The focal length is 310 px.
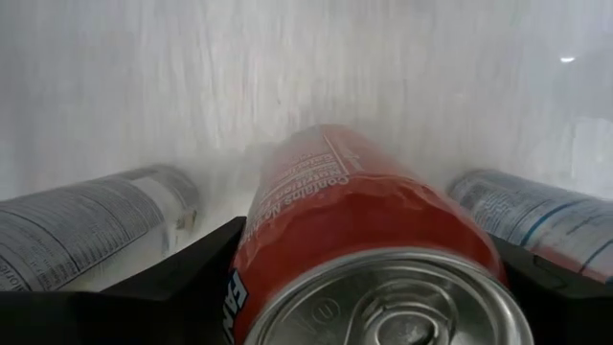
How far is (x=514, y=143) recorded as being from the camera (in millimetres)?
182

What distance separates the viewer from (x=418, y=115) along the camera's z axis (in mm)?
180

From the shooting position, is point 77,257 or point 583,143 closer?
point 77,257

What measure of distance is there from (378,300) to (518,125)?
0.551ft

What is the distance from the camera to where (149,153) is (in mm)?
184

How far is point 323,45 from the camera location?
0.174 metres

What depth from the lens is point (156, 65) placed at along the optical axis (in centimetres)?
17.6

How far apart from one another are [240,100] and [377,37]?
85 mm

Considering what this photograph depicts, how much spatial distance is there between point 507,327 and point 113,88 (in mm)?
210

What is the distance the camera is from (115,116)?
18.1 cm

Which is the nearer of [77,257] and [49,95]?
[77,257]

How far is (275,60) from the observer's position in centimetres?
17.5

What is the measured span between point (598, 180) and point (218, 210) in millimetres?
230

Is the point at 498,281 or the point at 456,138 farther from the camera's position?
the point at 456,138

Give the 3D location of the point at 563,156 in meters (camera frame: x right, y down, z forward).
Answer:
(0.152, -0.011, 0.183)

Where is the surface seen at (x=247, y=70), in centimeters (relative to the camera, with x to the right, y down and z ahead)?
(-3.5, -6.0, 17.6)

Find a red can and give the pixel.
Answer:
[354, 192]

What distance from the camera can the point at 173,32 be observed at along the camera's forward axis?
173 millimetres
